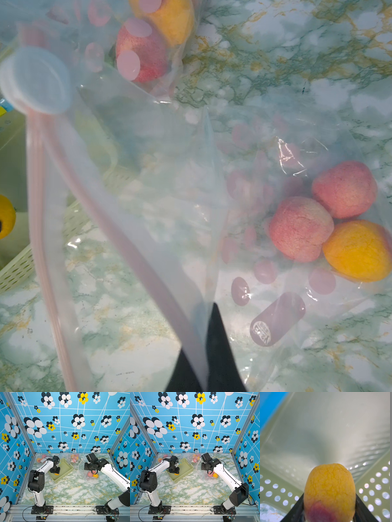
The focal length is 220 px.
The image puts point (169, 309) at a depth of 7.6 cm.
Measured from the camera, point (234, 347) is 29.1 cm away.
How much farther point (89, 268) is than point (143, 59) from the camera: 9.9 cm.
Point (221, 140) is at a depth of 30.6 cm.
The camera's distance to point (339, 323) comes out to 27.3 cm.
